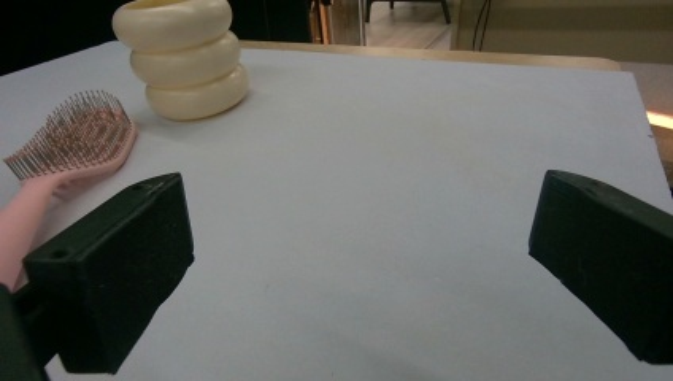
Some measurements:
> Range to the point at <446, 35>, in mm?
2732 mm
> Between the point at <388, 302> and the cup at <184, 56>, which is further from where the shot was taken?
The cup at <184, 56>
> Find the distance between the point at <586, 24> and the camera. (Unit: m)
1.198 m
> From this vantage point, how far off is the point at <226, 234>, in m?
0.205 m
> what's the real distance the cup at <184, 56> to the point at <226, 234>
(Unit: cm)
18.3 cm
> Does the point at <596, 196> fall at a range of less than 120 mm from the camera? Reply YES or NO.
YES
